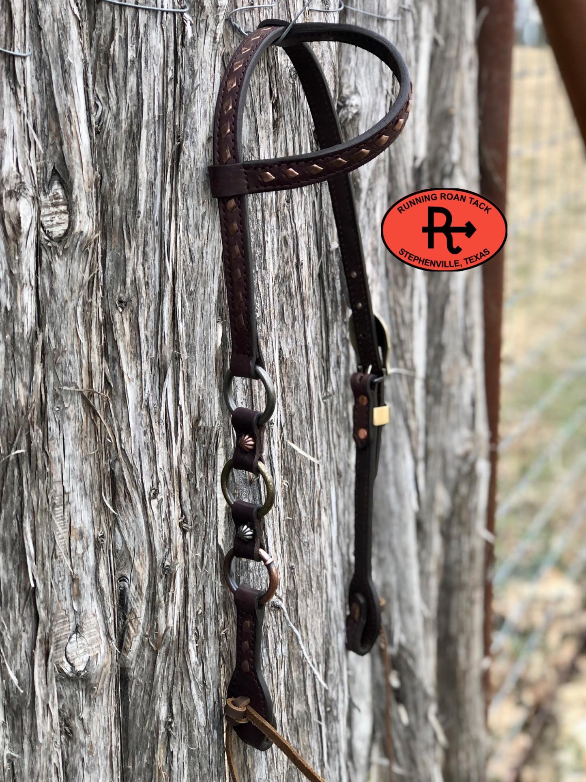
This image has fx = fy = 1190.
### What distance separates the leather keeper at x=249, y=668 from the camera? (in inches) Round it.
35 in

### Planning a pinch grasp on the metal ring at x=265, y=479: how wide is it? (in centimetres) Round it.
4 cm

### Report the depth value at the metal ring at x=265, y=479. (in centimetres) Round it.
84 cm

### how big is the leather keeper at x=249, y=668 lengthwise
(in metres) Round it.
0.12 m

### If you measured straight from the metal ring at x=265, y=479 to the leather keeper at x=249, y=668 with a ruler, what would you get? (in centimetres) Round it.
16 cm

